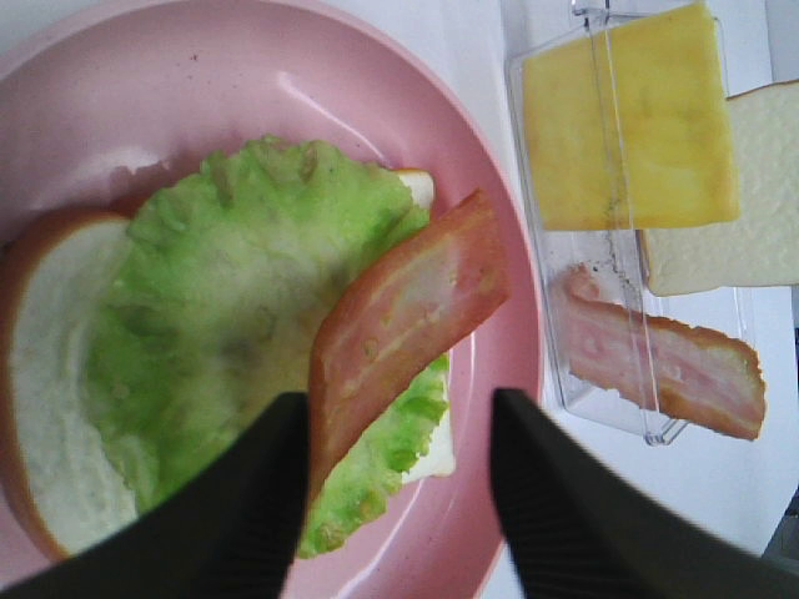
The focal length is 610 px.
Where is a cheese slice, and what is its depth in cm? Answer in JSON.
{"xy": [651, 162], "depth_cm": 24.3}
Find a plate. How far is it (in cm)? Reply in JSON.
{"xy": [117, 96], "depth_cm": 15.3}
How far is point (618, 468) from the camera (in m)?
0.355
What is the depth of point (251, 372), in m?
0.156
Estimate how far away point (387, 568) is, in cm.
21.8
